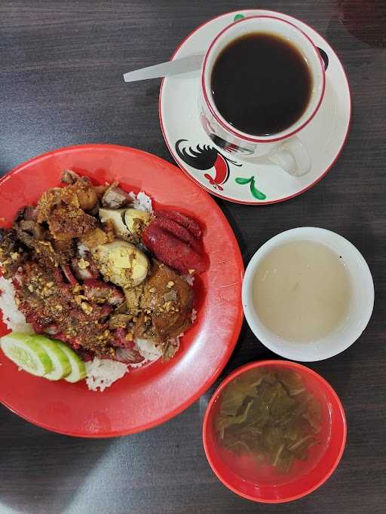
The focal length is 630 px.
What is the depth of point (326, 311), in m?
0.487
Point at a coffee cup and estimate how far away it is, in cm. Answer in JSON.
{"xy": [286, 136], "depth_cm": 43.1}
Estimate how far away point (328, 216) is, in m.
0.530
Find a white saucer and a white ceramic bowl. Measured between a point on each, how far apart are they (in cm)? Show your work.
White saucer: at (249, 171), depth ≈ 48.8 cm
White ceramic bowl: at (355, 305), depth ≈ 48.0 cm
Offset in the image plane ≈ 13.0 cm
Depth offset = 48.8 − 48.0 = 0.8 cm
Total distance = √(offset in the image plane² + depth offset²) = √(13.0² + 0.8²) = 13.0 cm
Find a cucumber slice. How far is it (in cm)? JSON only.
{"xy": [54, 357], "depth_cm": 49.7}
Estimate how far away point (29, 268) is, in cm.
49.7
